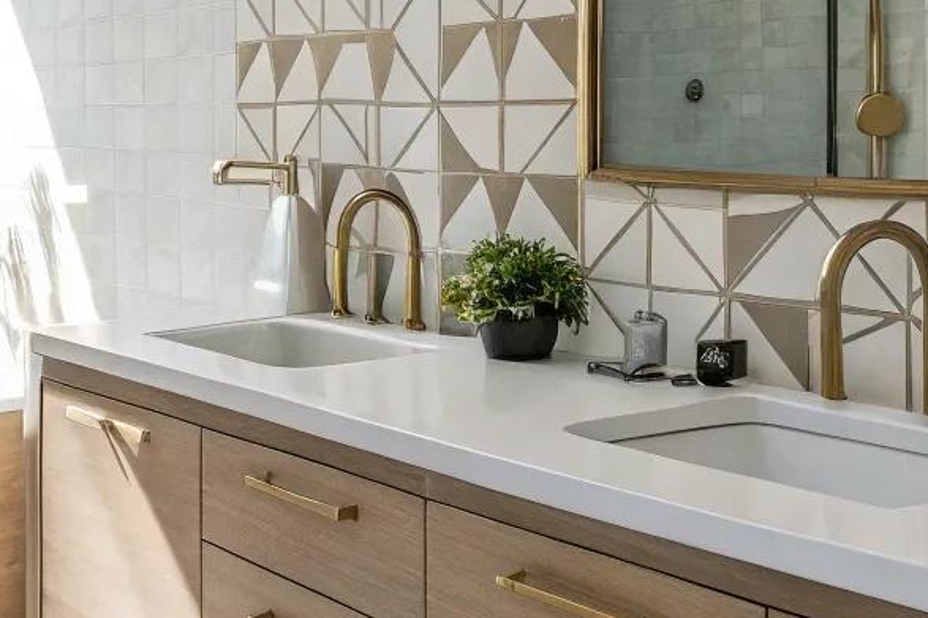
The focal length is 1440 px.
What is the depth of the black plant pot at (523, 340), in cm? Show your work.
Edges: (479, 339), (559, 332)
Physical span ≈ 10.9 cm
Apparent span = √((559 − 479)² + (339 − 332)²) = 80 px
Depth = focal length × physical span ÷ apparent span = 1440 × 10.9 ÷ 80 = 196.2 cm
